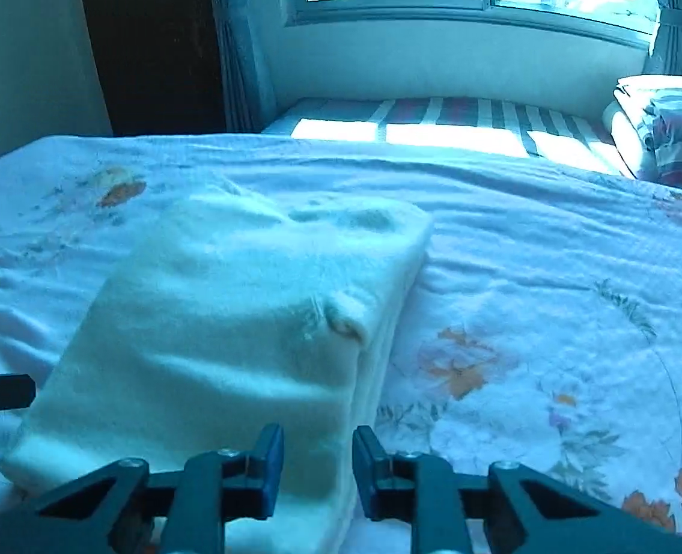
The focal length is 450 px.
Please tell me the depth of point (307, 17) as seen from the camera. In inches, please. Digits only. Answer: 71.1
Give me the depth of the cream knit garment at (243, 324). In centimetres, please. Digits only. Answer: 23.2
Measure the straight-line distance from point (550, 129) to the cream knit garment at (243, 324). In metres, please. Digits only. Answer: 1.606
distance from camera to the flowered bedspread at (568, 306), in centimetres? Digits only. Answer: 28.1
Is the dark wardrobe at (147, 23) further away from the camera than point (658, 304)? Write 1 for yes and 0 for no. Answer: 1
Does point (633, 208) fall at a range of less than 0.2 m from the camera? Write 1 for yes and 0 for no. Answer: 0
